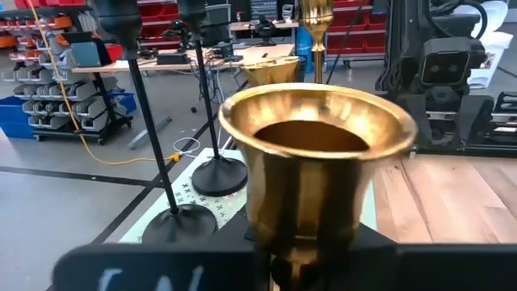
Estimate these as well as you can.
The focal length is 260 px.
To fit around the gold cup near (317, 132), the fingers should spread 42 millimeters.
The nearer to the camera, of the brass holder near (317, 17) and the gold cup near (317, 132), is the gold cup.
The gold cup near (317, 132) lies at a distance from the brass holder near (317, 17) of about 143 millimeters.
